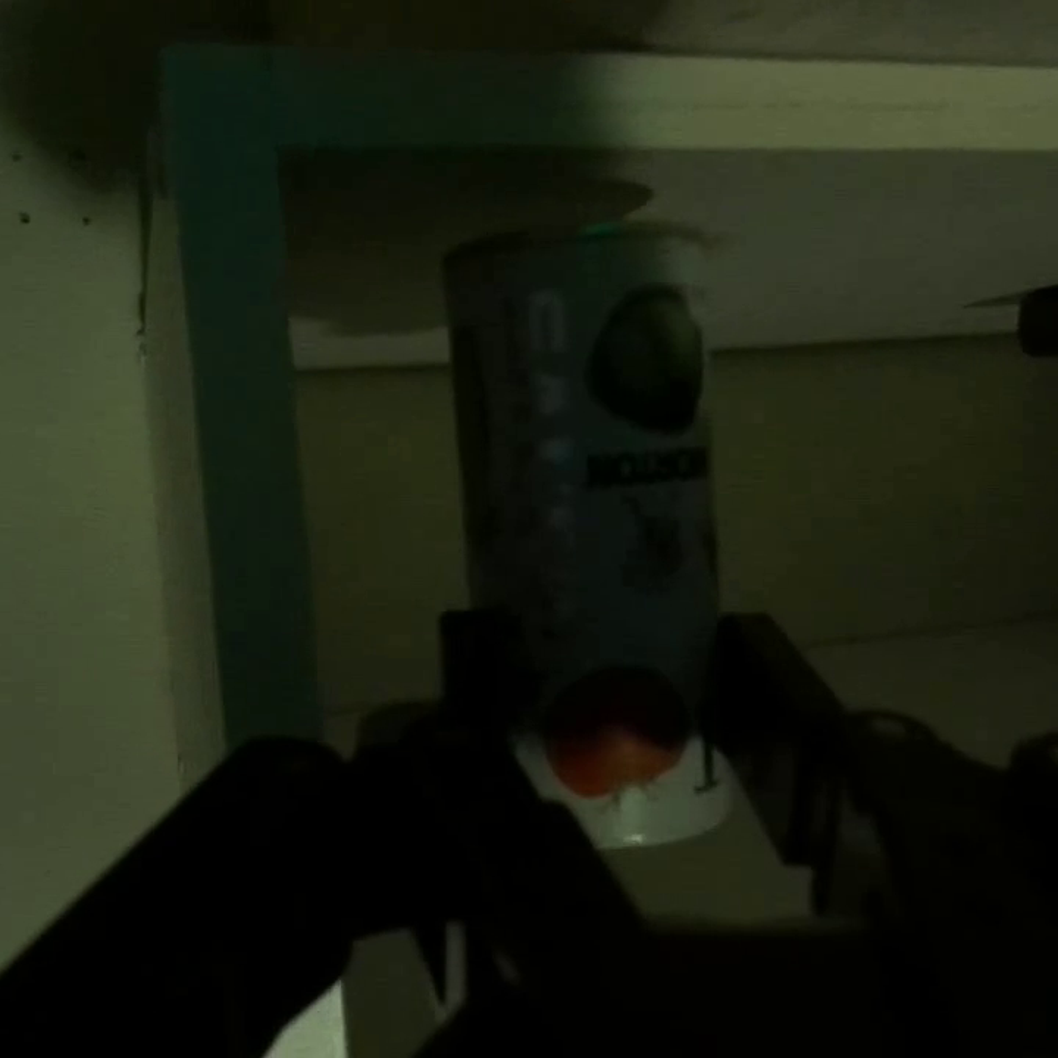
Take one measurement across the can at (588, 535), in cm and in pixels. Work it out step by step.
Physical span ≈ 3.6 cm
Endpoints: (467, 541), (713, 530)
Span in the image = √((713 - 467)² + (541 - 530)²) = 246 px
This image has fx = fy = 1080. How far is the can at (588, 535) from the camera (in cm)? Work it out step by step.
Depth = focal length · physical span / span in the image = 1080 · 3.6 / 246 = 15.8 cm
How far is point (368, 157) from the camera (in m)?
0.15
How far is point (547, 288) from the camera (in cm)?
15.1
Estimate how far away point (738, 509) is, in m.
0.59
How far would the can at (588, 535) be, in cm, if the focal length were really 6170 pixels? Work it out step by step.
Depth = focal length · physical span / span in the image = 6170 · 3.6 / 246 = 90.3 cm
